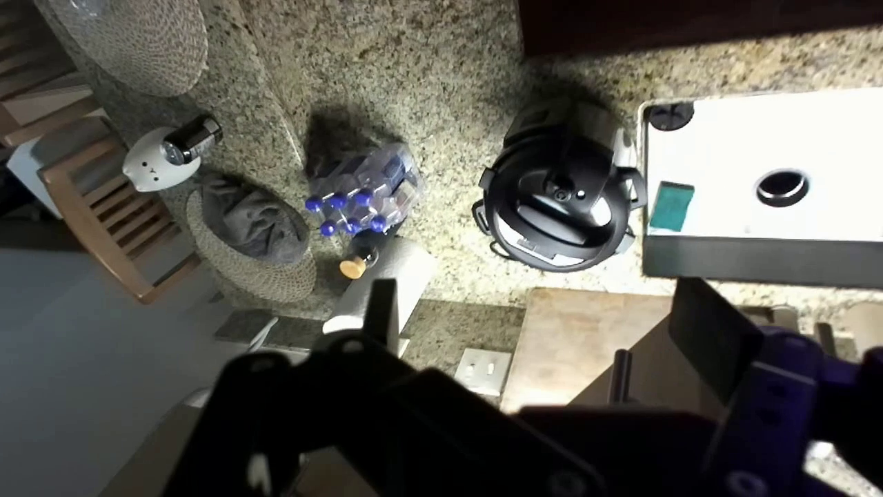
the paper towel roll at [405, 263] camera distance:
1233 mm
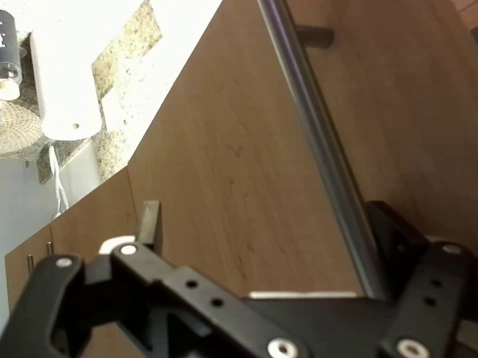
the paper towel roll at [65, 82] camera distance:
969 mm
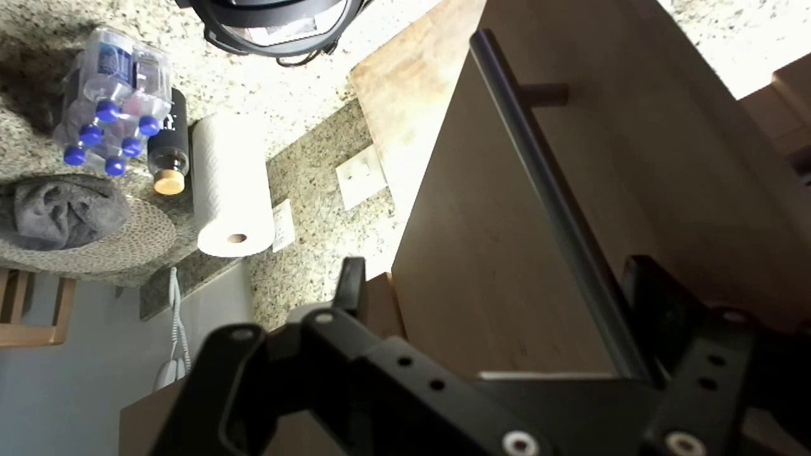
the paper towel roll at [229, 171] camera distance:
988 mm
